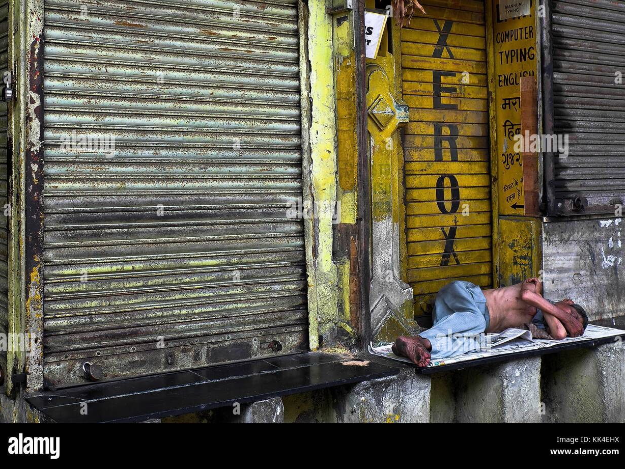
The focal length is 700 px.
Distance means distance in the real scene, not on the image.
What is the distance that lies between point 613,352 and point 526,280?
101 centimetres

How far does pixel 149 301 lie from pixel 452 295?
263 centimetres

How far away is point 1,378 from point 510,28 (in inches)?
216

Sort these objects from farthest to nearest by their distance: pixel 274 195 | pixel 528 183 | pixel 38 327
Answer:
pixel 528 183 > pixel 274 195 > pixel 38 327

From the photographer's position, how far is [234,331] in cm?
523

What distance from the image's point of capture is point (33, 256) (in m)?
4.50

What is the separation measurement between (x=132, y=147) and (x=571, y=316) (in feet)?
13.0

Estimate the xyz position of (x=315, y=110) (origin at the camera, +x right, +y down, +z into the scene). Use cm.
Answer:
(3, -99, 557)

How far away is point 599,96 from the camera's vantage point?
703 cm

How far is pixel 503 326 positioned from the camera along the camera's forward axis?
241 inches

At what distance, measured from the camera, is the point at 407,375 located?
5.10m

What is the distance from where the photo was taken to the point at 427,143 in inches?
266

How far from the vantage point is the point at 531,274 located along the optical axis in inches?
266

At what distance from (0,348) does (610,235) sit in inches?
227

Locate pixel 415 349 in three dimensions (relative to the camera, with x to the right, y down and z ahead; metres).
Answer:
(0.76, 0.84, 5.16)

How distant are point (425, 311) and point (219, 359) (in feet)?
7.74

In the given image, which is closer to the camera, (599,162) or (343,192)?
(343,192)

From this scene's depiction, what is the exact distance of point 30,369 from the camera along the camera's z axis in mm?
4456

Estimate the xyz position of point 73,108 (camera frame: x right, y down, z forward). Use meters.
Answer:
(-1.59, -0.84, 4.65)

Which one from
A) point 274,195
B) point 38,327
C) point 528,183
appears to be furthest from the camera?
point 528,183

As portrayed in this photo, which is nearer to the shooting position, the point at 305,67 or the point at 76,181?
the point at 76,181

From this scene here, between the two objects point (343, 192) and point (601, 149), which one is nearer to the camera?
point (343, 192)

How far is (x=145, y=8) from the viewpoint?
193 inches
